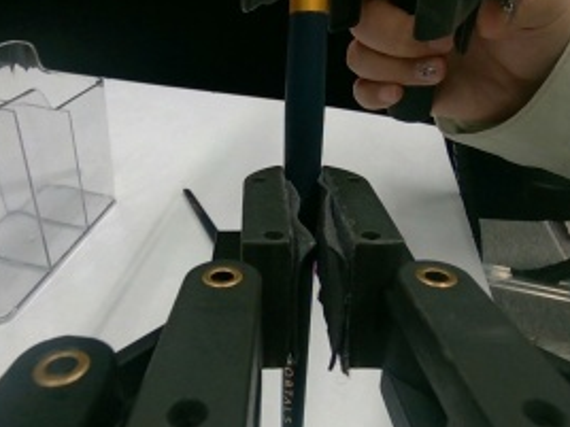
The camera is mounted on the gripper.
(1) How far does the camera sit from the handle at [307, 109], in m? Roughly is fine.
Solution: 0.09
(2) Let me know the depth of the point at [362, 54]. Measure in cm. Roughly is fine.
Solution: 22
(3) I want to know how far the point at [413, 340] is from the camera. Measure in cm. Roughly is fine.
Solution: 7
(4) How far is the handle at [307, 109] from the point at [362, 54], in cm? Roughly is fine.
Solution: 15
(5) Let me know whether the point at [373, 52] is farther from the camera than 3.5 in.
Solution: Yes.
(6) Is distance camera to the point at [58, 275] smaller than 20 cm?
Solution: No.
